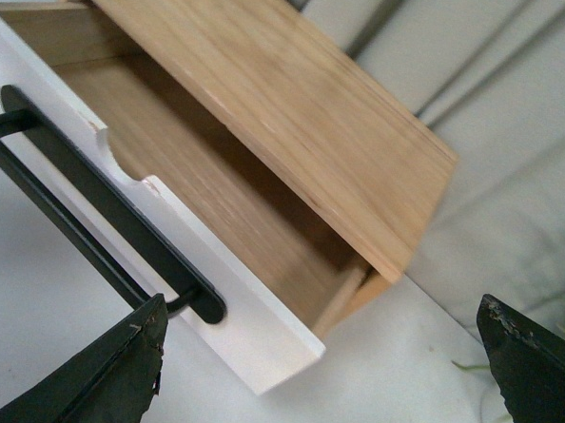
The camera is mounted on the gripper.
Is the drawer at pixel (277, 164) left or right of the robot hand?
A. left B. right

A

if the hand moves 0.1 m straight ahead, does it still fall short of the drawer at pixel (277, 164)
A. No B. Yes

B

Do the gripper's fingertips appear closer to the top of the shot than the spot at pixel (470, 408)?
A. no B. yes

B

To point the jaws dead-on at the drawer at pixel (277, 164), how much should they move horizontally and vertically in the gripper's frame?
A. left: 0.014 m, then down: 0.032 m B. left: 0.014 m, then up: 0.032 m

A

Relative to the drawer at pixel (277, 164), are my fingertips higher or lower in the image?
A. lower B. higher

A

